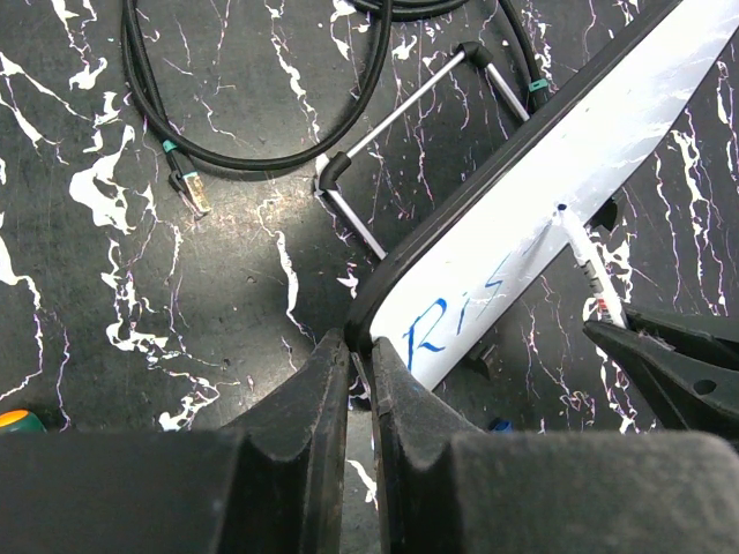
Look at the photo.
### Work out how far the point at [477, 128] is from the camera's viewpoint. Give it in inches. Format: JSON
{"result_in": 13.7}

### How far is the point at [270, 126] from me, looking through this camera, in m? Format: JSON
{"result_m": 0.298}

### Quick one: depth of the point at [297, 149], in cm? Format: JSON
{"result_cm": 30.3}

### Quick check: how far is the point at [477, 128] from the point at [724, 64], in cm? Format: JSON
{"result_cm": 26.6}

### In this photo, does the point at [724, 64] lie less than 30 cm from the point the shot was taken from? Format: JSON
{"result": false}

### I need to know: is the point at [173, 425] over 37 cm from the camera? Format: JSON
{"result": false}

